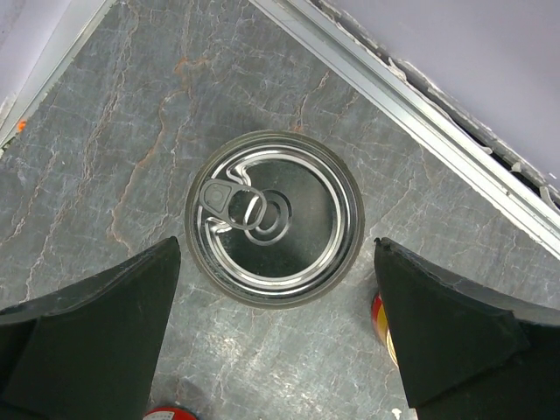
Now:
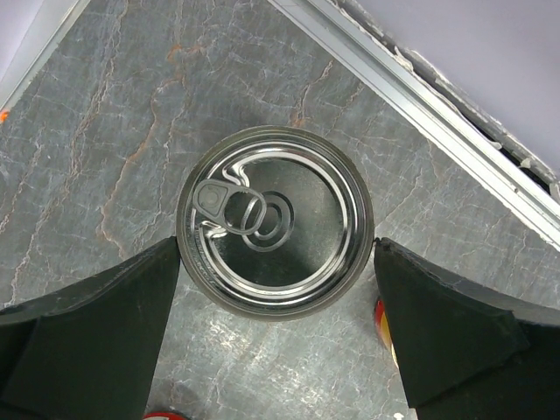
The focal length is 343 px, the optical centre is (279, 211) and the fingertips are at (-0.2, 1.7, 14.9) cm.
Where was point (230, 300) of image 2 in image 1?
[234, 290]
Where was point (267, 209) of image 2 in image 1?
[267, 206]
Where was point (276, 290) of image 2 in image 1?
[276, 281]
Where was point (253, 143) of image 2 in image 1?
[254, 146]
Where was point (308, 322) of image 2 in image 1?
[308, 319]
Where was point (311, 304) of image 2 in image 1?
[307, 294]
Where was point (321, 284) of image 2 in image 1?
[317, 275]
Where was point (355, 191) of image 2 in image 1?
[348, 190]
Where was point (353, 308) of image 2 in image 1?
[351, 305]
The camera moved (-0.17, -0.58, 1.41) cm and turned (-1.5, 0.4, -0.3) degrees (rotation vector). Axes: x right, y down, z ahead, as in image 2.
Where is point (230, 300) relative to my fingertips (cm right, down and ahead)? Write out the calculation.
Same point in image 1: (234, 290)
Lens distortion: small
Corrected for the turn = (234, 290) rotated by (1.5, -0.4, 0.3) degrees = (231, 280)
Parallax in y = 280 - 300 = -20 px
Pixels from centre = 280 - 211 = 69 px
Depth = (focal length * move down - pixels from centre * move ahead) / parallax = (343 * (-0.58) - 69 * 1.41) / (-20) = (-198.94 - 97.29) / (-20) = -296.23 / (-20) = 14.8 cm
Right of the camera = (x - centre x) * depth / focal length = (230 - 279) * 14.8 / 343 = -2.1 cm
Down from the camera = (y - centre y) * depth / focal length = (300 - 211) * 14.8 / 343 = 3.8 cm
From the fingertips = (right, down, depth) - fingertips = (-2.1, 3.8, 14.8) - (-0.2, 1.7, 14.9) = (-1.9, 2.1, -0.1) cm
Between the fingers? maybe
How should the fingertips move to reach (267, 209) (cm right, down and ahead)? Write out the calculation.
Same point in image 1: (267, 206)
Lens distortion: small
Corrected for the turn = (267, 206) rotated by (1.5, -0.4, 0.3) degrees = (265, 197)
Parallax in y = 197 - 209 = -12 px
Pixels from centre = 197 - 211 = -14 px
Depth = (focal length * move down - pixels from centre * move ahead) / parallax = (343 * (-0.58) - (-14) * 1.41) / (-12) = (-198.94 - (-19.74)) / (-12) = -179.2 / (-12) = 14.9 cm
Right of the camera = (x - centre x) * depth / focal length = (267 - 279) * 14.9 / 343 = -0.5 cm
Down from the camera = (y - centre y) * depth / focal length = (209 - 211) * 14.9 / 343 = -0.1 cm
From the fingertips = (right, down, depth) - fingertips = (-0.5, -0.1, 14.9) - (-0.2, 1.7, 14.9) = (-0.3, -1.8, 0.0) cm
Between the fingers? maybe
